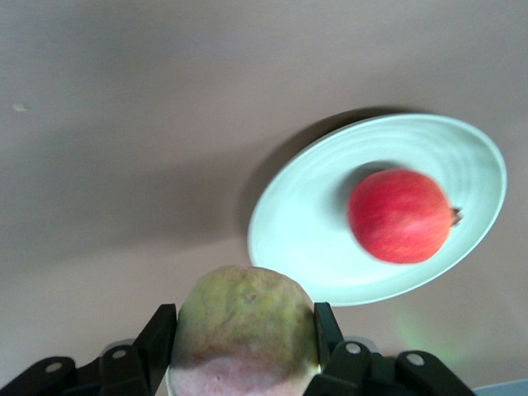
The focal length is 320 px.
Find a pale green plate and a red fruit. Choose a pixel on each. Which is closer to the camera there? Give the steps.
Pale green plate: at (299, 235), depth ~ 30.6 cm
Red fruit: at (400, 212), depth ~ 22.5 cm
Compare the depths: 22.5 < 30.6
Closer: red fruit
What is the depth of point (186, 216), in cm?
28.8
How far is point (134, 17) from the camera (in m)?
0.189
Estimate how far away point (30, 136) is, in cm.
22.8
